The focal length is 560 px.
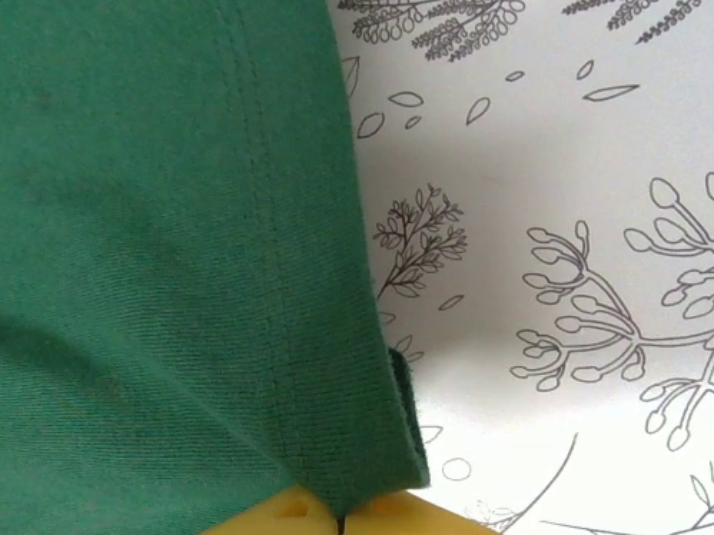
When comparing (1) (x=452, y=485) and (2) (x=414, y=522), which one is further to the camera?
(1) (x=452, y=485)

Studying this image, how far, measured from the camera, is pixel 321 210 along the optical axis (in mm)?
108

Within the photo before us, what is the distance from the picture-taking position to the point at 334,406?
101 mm

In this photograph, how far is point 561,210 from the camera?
11.1cm

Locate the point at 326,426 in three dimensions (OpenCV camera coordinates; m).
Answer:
(-0.006, 0.029, 0.101)

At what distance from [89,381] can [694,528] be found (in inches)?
5.31

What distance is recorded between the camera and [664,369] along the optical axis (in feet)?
0.364

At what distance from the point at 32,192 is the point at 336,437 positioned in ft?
0.298

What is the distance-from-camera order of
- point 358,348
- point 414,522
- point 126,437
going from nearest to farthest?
point 414,522
point 358,348
point 126,437

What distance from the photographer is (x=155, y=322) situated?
11.9 centimetres

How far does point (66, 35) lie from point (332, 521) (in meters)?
0.115

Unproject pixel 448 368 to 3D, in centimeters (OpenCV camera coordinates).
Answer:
(2.0, 2.2, 12.0)

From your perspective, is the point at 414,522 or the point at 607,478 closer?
the point at 414,522

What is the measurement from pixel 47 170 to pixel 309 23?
0.224 ft

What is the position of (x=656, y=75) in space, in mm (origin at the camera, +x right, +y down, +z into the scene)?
(54, -35, 104)

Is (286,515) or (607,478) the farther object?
(607,478)

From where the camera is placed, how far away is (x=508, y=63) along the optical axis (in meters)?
0.109

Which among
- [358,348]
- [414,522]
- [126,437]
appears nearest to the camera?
[414,522]

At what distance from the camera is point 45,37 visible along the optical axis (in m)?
0.122

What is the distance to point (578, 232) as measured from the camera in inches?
4.36

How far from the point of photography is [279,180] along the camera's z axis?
4.35 inches

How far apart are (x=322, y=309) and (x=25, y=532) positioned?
10.9 centimetres
